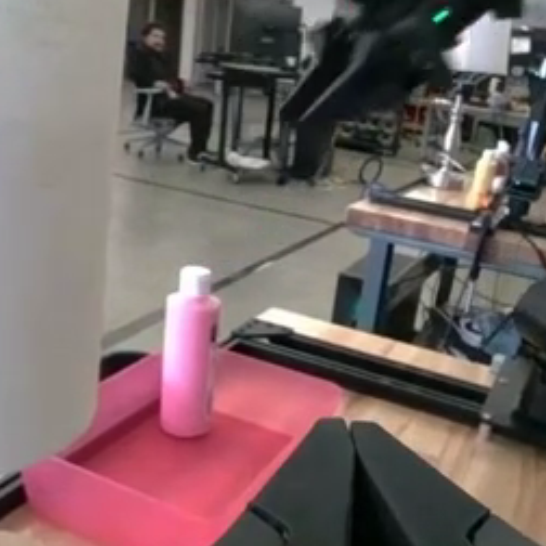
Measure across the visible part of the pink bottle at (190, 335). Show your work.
Physical span ≈ 16.7 cm
Endpoints: (184, 437), (195, 268)
Span in the image = √((195 - 184)² + (437 - 268)²) = 169 px
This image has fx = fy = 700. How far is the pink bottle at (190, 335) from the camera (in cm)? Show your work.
Depth = focal length · physical span / span in the image = 700 · 16.7 / 169 = 69.2 cm
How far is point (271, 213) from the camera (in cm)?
507.6
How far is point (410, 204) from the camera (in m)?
2.039
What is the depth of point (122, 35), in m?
0.309
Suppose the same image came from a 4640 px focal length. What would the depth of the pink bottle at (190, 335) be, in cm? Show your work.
Depth = focal length · physical span / span in the image = 4640 · 16.7 / 169 = 458.5 cm
